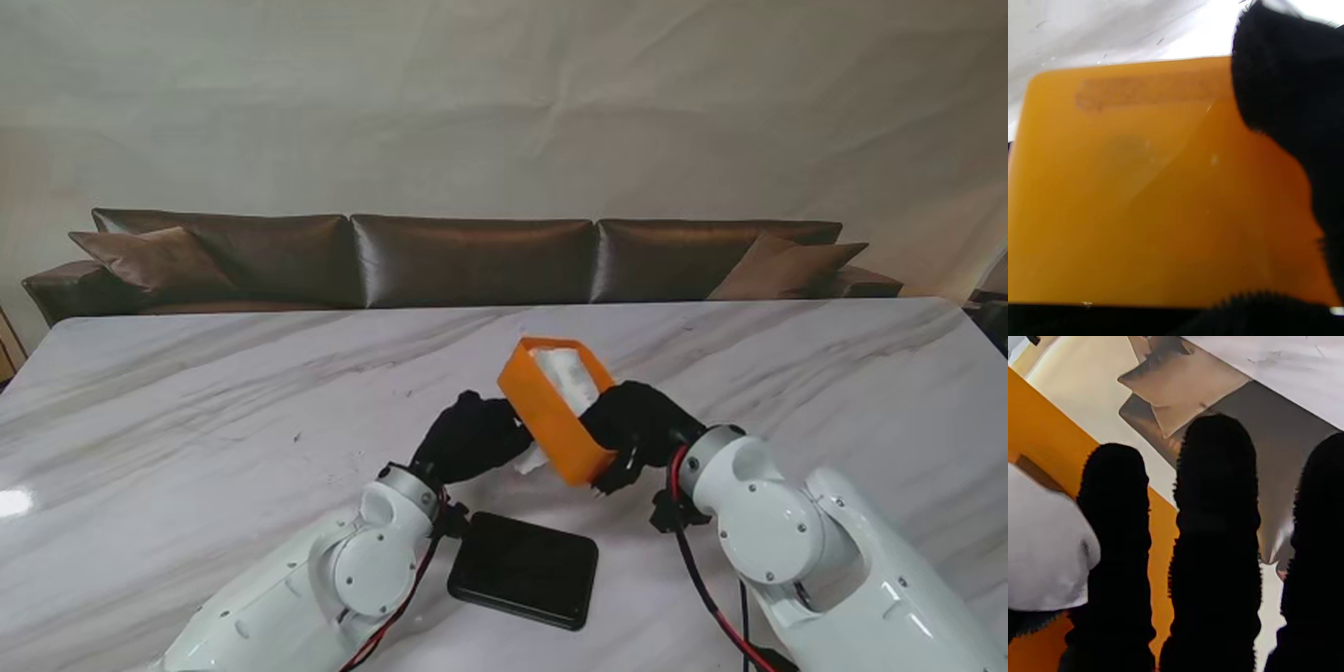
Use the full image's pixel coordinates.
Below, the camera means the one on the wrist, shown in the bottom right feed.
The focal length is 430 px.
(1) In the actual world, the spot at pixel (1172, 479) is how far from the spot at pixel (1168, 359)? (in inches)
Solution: 9.0 in
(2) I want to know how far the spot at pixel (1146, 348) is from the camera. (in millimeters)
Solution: 756 mm
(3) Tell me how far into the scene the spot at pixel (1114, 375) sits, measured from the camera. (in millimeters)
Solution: 771 mm
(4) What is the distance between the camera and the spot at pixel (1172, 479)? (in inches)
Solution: 24.3 in
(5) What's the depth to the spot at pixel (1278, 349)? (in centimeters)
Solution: 40.2 cm
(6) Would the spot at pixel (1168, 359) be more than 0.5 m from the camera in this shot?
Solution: yes
